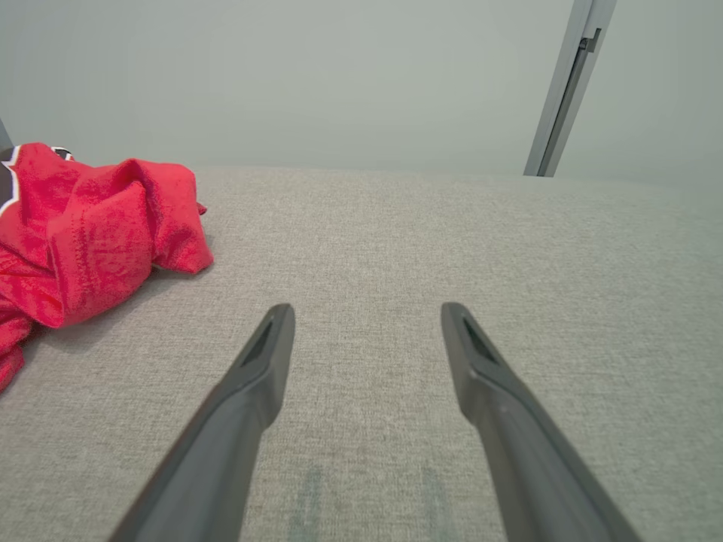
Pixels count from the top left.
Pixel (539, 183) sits 38.7 centimetres from the camera.
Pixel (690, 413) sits 17.0 centimetres from the camera.
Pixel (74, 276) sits 18.5 centimetres from the camera.
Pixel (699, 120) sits 58.7 centimetres from the camera.
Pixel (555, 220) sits 30.7 centimetres from the camera.
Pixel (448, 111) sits 59.3 centimetres from the camera.
